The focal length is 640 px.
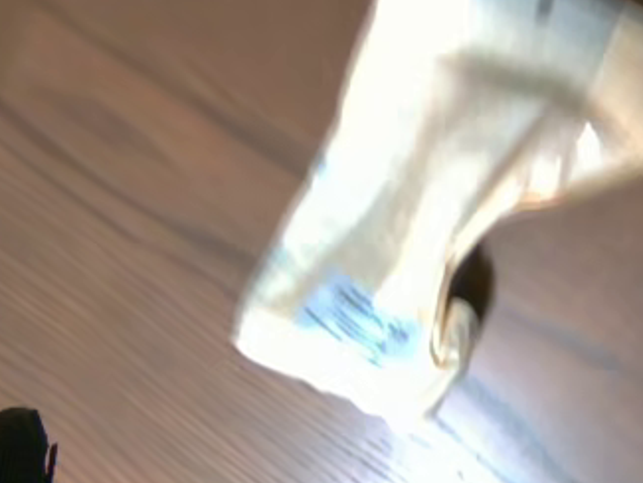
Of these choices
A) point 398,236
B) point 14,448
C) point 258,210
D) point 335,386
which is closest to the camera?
point 14,448

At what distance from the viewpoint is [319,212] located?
13.25 inches

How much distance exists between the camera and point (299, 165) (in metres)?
0.346

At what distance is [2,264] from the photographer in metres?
0.409

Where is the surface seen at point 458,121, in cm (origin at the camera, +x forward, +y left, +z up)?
(29.0, -6.3, 5.5)

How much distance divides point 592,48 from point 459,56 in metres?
0.062

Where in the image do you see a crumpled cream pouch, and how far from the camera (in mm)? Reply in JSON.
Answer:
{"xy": [469, 179], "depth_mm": 273}

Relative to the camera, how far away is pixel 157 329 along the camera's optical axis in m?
0.373

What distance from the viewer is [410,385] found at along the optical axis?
10.95 inches

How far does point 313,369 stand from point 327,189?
92 millimetres

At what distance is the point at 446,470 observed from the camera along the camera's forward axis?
12.61 inches

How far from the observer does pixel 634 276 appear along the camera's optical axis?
29.3cm

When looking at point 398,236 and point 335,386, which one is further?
point 335,386

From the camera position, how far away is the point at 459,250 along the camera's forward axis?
264 millimetres

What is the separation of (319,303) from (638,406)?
0.510 ft

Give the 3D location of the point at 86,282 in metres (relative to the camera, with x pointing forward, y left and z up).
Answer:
(0.389, 0.139, -0.024)

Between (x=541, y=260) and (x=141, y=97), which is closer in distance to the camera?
(x=541, y=260)
